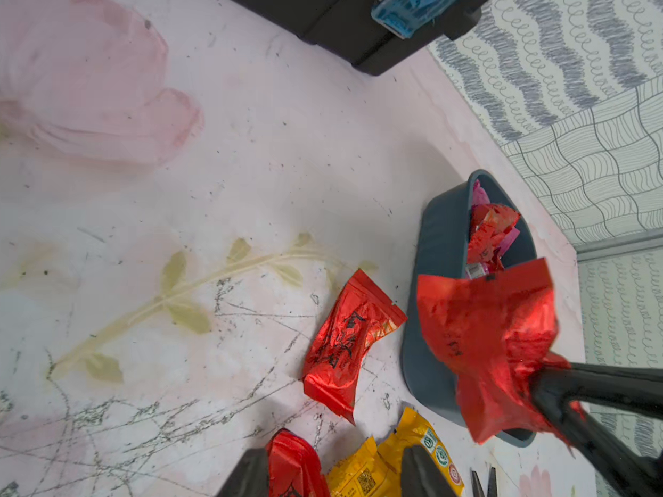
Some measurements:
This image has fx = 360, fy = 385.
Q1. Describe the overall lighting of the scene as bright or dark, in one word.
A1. Bright

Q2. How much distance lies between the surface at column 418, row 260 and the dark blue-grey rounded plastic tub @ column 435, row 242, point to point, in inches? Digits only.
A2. 1.0

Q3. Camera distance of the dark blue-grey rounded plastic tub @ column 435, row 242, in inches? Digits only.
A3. 14.2

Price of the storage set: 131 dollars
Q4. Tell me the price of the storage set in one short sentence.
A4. The storage set costs 131 dollars.

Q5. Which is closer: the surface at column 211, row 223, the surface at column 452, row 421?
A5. surface at column 211, row 223

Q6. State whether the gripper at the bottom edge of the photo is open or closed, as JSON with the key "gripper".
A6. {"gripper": "open"}

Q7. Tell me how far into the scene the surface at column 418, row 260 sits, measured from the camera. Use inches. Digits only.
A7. 14.7

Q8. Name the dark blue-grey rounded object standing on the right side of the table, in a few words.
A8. A plastic tub

